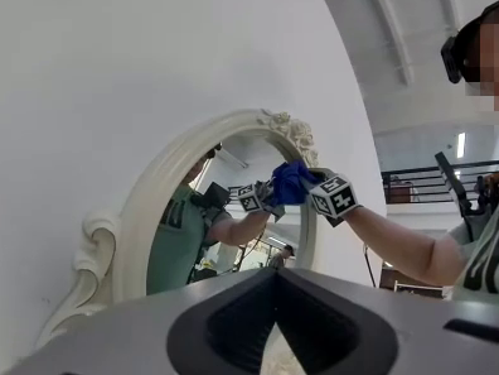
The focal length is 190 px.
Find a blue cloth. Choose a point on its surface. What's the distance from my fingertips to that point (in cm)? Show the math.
Where the fingertips would meet: pixel (287, 261), depth ≈ 11.0 cm
Blue cloth: pixel (286, 179), depth ≈ 52.1 cm
Forward = object depth - fingertip depth = 52.1 - 11.0 = 41.1 cm
Right of the fingertips ≈ 2.6 cm
Down from the fingertips ≈ -3.8 cm
Total distance = √(forward² + right² + down²) = √(41.1² + 2.6² + (-3.8)²) = 41.4 cm
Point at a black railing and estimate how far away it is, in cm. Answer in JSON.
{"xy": [403, 188], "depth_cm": 368.5}
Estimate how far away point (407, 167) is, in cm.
526.0
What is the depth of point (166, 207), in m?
0.27
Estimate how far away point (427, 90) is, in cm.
388.3
